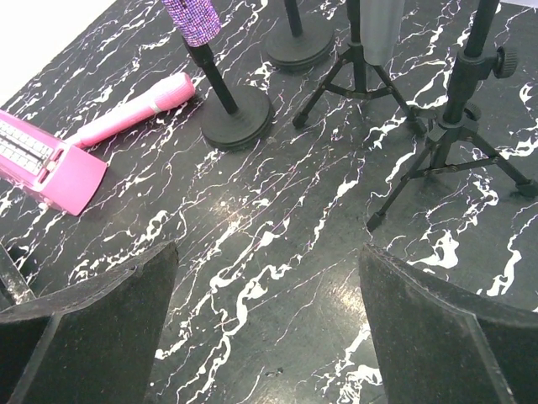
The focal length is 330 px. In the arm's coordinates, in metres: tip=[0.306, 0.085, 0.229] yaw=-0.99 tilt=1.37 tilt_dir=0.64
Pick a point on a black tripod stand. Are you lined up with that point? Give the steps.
Black tripod stand: at (473, 66)
Spot straight below the gripper: (325, 323)
Offset right in the image ≈ 0.132 m
Offset up in the image ≈ 0.136 m
Image right, in the arm's axes = (cos(yaw), sin(yaw)) = (cos(-0.99), sin(-0.99)) = (0.549, -0.836)
Image up, in the arm's axes = (-sin(yaw), cos(yaw)) = (0.836, 0.549)
Move = offset right × image right + offset up × image up = 0.132 × (0.549, -0.836) + 0.136 × (0.836, 0.549) = (0.186, -0.036) m
New position = tip + move = (0.306, 0.085) + (0.186, -0.036) = (0.492, 0.049) m
Distance to move = √(0.186² + (-0.036)²) = 0.189 m
Lined up (within 0.02 m)? 0.189 ≥ 0.02, so no
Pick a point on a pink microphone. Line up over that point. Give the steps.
Pink microphone: at (174, 90)
Spot straight below the gripper: (325, 323)
Offset right in the image ≈ -0.197 m
Offset up in the image ≈ 0.335 m
Image right, in the arm's axes = (cos(yaw), sin(yaw)) = (cos(-0.99), sin(-0.99)) = (0.549, -0.836)
Image up, in the arm's axes = (-sin(yaw), cos(yaw)) = (0.836, 0.549)
Move = offset right × image right + offset up × image up = -0.197 × (0.549, -0.836) + 0.335 × (0.836, 0.549) = (0.172, 0.349) m
New position = tip + move = (0.306, 0.085) + (0.172, 0.349) = (0.478, 0.434) m
Distance to move = √(0.172² + 0.349²) = 0.389 m
Already lined up (within 0.02 m)? 0.389 ≥ 0.02, so no
